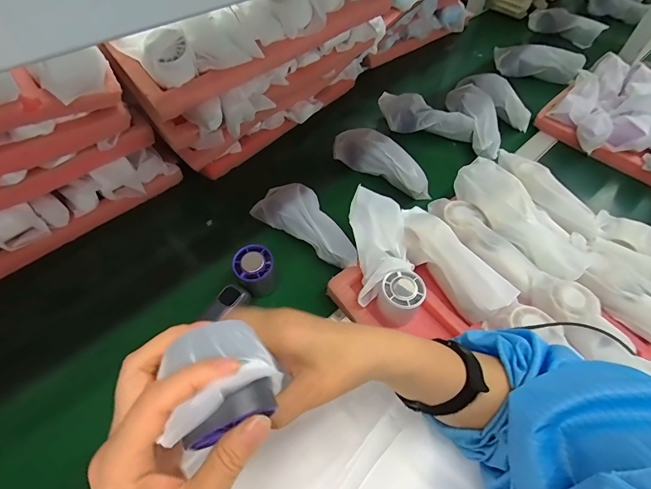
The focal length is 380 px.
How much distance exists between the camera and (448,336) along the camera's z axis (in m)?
0.486

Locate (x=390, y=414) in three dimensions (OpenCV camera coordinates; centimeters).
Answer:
(6.7, 17.5, 39.8)

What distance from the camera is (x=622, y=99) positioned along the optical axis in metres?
0.755

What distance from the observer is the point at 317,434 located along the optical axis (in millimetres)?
381

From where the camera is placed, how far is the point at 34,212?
0.516m

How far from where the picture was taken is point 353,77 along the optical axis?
0.838 m

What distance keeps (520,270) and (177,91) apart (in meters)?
0.506

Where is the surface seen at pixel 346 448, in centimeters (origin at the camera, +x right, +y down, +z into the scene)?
(2.0, 20.0, 37.7)

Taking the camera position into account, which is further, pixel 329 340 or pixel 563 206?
pixel 563 206

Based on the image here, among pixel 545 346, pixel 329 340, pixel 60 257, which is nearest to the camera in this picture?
pixel 329 340

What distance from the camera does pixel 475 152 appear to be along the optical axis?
72.9cm

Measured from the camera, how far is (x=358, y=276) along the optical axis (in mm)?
508

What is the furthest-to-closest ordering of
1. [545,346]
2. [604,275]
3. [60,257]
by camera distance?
1. [60,257]
2. [604,275]
3. [545,346]

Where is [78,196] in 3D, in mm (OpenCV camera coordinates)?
(-354, -69, 542)

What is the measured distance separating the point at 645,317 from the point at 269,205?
50.9 centimetres

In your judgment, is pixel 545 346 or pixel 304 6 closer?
pixel 545 346

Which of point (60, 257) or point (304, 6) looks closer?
point (304, 6)

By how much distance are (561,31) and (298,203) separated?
1044mm

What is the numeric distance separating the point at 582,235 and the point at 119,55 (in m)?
0.668

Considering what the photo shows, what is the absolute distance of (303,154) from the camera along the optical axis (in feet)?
2.776

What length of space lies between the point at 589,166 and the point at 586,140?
0.237 ft

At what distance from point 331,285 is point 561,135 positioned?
23.95 inches

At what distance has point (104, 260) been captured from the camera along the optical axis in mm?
667
